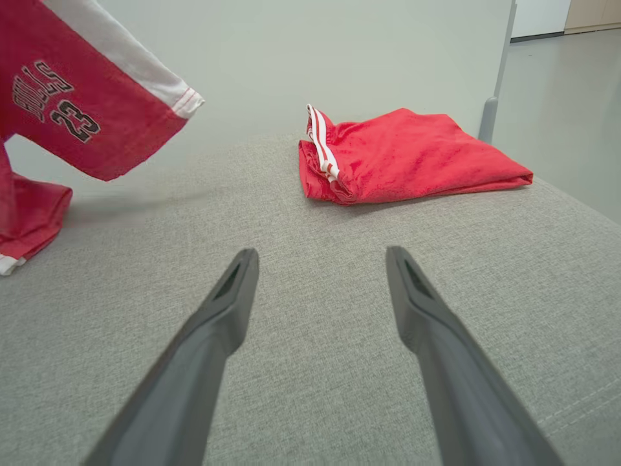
(1) whether the surface at (425,83) is farther from the viewer than the surface at (93,411)
Return a boolean.
Solution: true
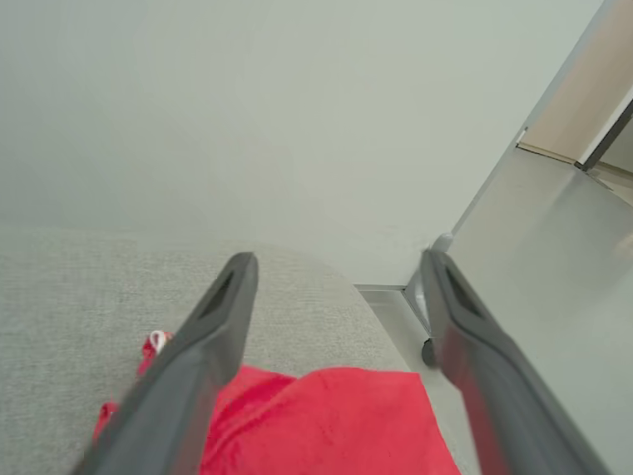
(2) whether the surface at (165,40) is farther from the viewer than the surface at (309,81)
Return a boolean.
Solution: false
